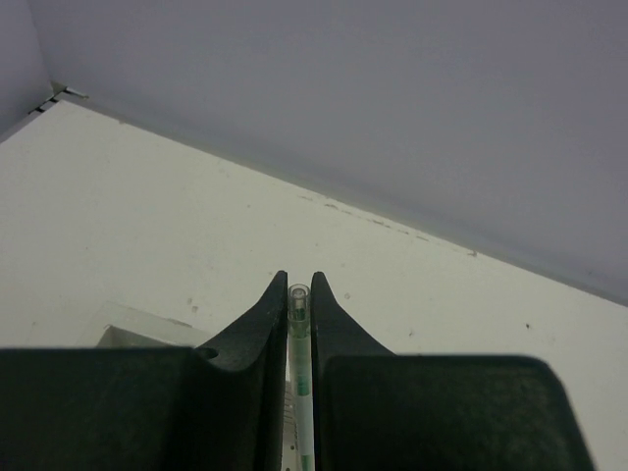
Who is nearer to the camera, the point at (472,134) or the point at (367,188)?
the point at (472,134)
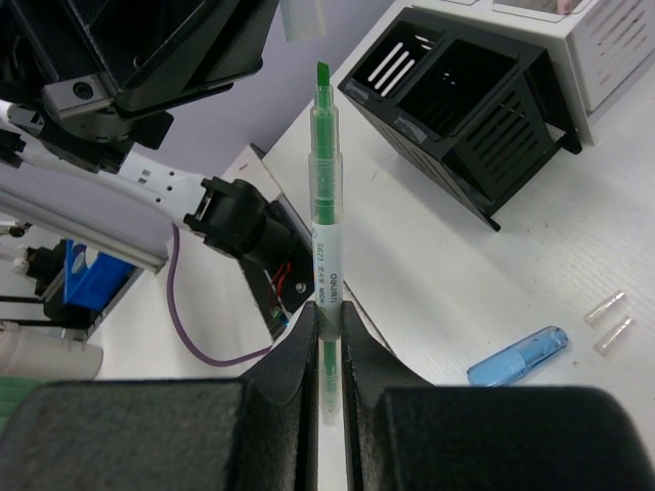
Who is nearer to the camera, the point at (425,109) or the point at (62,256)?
the point at (425,109)
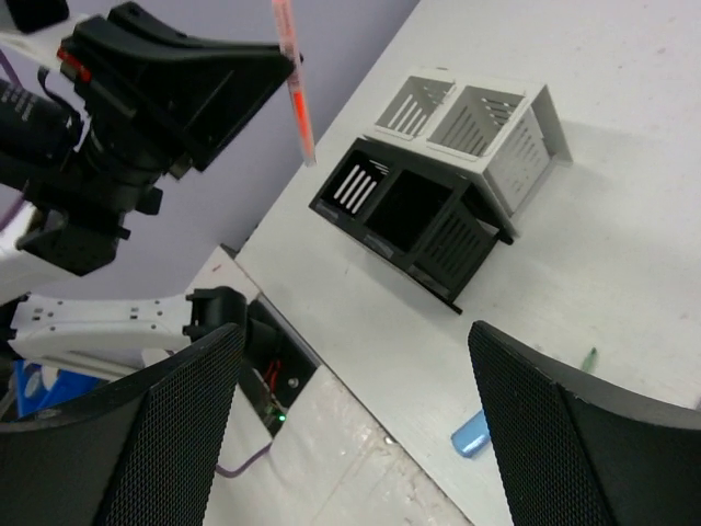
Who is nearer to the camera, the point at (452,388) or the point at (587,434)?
the point at (587,434)
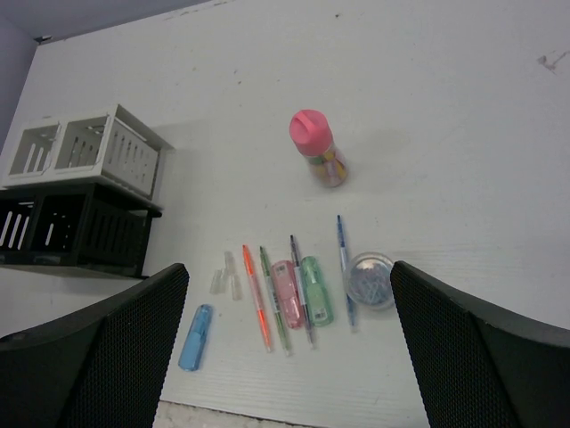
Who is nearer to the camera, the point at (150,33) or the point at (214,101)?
the point at (214,101)
